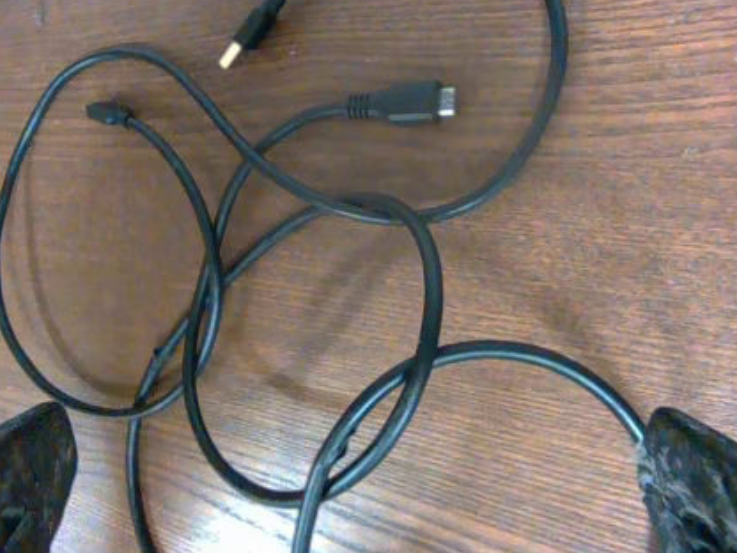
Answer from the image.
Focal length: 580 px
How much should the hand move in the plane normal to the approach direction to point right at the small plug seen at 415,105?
right by 2.1 cm, up by 2.7 cm

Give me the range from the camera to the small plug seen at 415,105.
21.3 cm

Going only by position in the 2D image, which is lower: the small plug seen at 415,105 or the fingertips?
the fingertips

